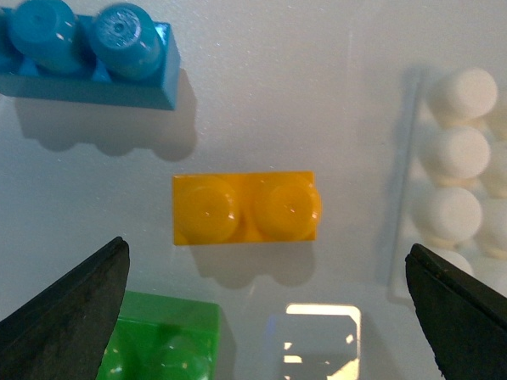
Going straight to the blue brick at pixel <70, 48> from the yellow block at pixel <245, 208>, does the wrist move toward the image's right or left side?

left

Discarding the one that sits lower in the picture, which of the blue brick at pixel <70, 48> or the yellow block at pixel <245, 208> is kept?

the blue brick

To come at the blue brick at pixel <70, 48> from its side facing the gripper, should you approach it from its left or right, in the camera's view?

right

